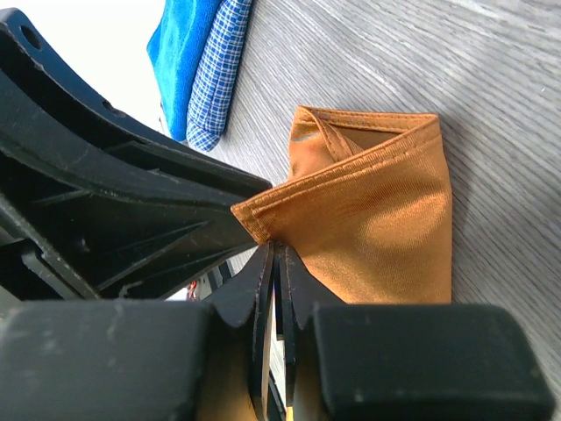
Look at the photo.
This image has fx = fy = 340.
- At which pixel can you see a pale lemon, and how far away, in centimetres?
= Not in frame
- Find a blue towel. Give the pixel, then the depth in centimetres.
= x=188, y=45, 27.7 cm
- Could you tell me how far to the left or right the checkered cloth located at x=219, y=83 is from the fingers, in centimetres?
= left: 4.9
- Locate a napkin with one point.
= x=377, y=228
